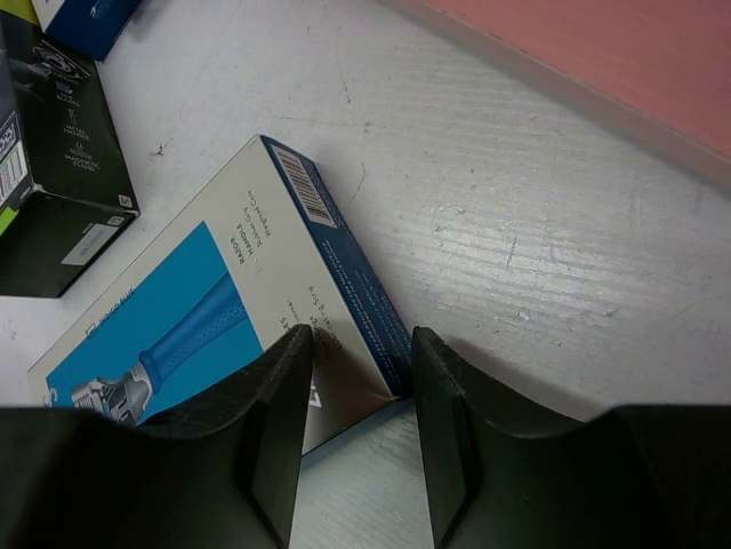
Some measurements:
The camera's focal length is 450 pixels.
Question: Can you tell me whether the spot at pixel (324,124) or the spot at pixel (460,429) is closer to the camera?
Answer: That would be the spot at pixel (460,429).

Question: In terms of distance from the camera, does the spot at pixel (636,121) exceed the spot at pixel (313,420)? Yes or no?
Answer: No

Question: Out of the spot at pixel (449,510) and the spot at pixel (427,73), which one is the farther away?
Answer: The spot at pixel (427,73) is further away.

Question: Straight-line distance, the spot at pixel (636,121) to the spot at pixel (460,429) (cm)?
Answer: Close to 10 cm.

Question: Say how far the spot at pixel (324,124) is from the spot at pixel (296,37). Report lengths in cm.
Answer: Approximately 5 cm.

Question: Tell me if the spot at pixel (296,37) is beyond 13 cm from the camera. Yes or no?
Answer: Yes

